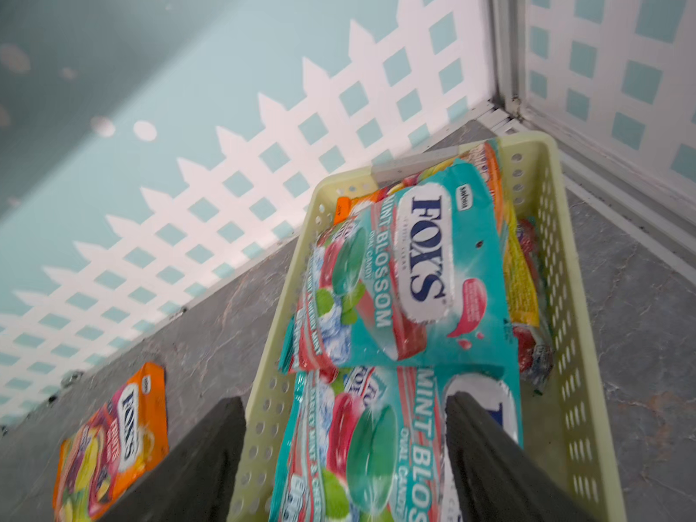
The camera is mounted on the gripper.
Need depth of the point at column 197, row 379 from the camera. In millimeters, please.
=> Around 375 mm
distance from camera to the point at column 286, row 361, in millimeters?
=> Around 242 mm
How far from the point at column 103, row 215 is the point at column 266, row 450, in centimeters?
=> Around 33.6 cm
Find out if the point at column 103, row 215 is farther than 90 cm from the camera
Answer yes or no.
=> No
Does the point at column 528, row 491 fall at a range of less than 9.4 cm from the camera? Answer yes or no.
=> Yes
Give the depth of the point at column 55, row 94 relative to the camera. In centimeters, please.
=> Around 27.0 cm
